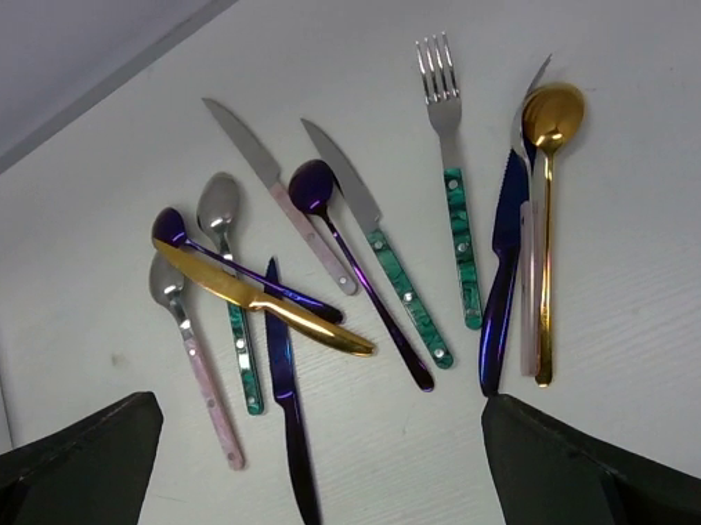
If the arm jogs its gripper a bit to the right in the camera image, does that move it away from or toward the gold knife near (x=198, y=270)? away from
Which object has less sideways clearance from the picture's right border, the dark blue knife near (x=277, y=330) or the teal handle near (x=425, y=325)? the teal handle
To move the view from the teal handle over to the gold knife near (x=198, y=270), should the frame pan left or right? left
